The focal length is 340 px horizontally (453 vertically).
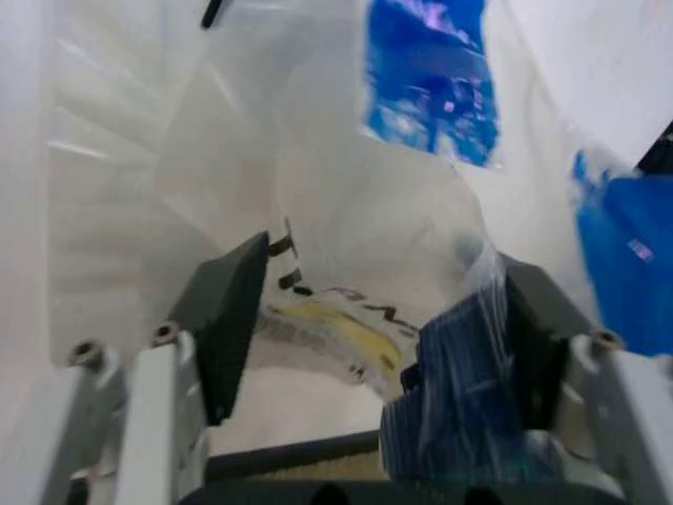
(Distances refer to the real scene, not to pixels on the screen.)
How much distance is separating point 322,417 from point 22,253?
1.323 ft

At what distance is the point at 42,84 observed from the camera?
17.6 centimetres

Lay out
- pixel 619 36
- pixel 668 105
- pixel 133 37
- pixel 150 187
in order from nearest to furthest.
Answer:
1. pixel 133 37
2. pixel 150 187
3. pixel 619 36
4. pixel 668 105

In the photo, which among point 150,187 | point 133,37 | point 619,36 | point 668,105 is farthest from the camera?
point 668,105

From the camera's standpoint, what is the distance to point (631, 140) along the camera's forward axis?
446mm

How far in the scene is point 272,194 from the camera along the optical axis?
0.267 meters

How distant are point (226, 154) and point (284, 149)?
0.145 feet

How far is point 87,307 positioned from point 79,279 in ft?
0.075

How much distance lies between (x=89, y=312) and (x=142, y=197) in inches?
3.65

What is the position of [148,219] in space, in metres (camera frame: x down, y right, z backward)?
(-0.018, -0.126, -0.231)

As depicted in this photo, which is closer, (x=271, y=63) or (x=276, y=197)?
(x=271, y=63)

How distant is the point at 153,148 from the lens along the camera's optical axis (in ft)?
0.681

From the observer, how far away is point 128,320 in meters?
0.273

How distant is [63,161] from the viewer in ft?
0.637

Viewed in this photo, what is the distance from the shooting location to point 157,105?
7.72 inches

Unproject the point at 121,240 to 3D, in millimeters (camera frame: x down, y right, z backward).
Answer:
(-7, -146, -232)

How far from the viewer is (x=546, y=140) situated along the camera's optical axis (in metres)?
0.382

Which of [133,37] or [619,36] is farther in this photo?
[619,36]

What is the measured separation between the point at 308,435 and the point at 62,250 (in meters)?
0.405

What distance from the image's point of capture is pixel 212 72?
0.199 meters

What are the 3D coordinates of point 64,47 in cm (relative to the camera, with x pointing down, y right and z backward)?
(-7.8, -13.6, -17.0)

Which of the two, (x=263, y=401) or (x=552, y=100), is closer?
(x=552, y=100)

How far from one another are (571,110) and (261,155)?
0.349m
